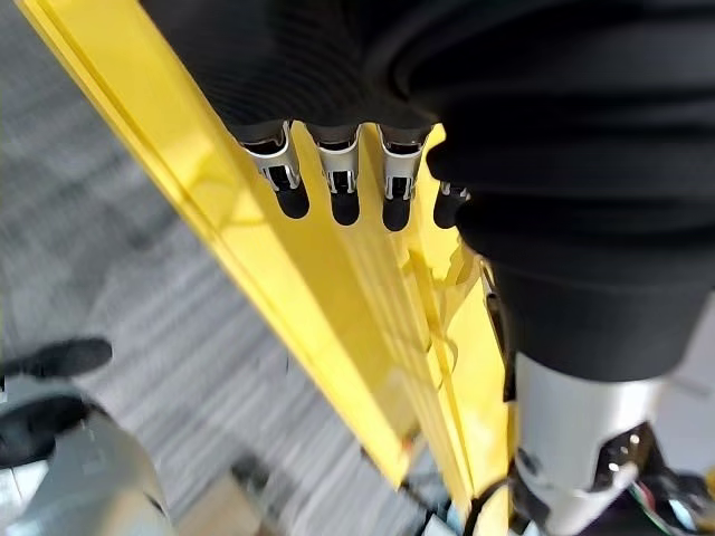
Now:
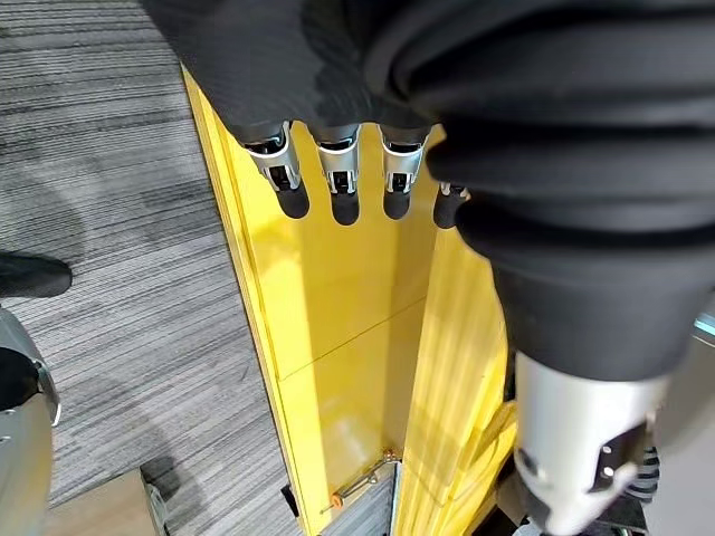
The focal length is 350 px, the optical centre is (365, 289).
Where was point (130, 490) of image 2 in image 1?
[227, 490]
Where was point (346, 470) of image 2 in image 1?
[409, 413]
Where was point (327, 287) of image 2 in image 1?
[323, 266]
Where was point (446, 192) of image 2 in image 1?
on the gripper
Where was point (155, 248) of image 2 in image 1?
[162, 285]
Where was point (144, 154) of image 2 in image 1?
[116, 208]
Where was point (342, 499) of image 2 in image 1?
[413, 440]
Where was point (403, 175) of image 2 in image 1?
on the gripper
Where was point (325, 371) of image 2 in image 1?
[352, 340]
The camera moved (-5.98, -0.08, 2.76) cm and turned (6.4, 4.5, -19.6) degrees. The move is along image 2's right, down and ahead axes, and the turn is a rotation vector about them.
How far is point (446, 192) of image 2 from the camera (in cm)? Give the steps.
Match in image 1: it moves with the camera, so can't triangulate
Depth by eye: about 14.5 cm
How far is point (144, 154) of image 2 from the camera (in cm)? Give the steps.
Match in image 1: (116, 208)
Lens distortion: small
Without the rotation = (116, 208) rotated by (-6.4, -4.5, 19.6) degrees = (119, 160)
Parallax in x = 119 - 144 = -25 px
Pixels from centre = 119 - 365 = -246 px
Depth = (focal length * move right - pixels from centre * move ahead) / parallax = (350 * (-5.98) - (-246) * 2.76) / (-25) = (-2093 - (-678.96)) / (-25) = -1414.04 / (-25) = 56.6 cm
